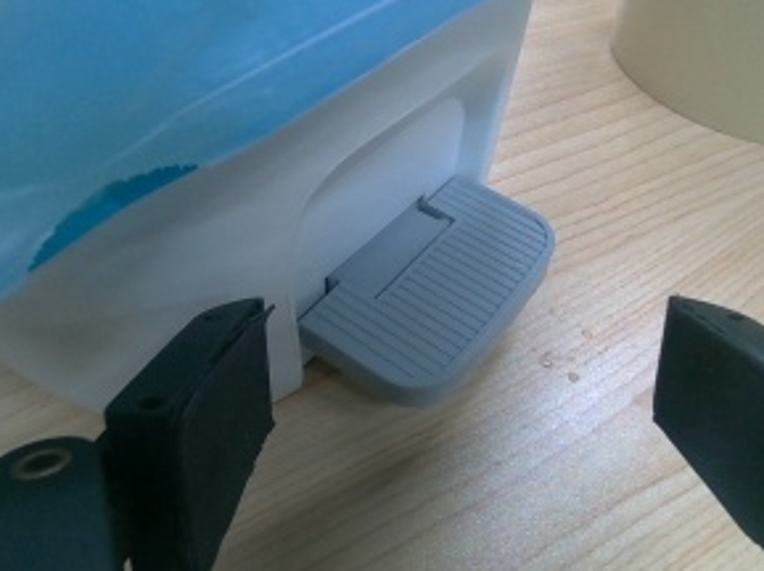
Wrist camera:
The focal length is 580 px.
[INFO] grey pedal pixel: x=432, y=286
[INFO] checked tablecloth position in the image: no checked tablecloth visible
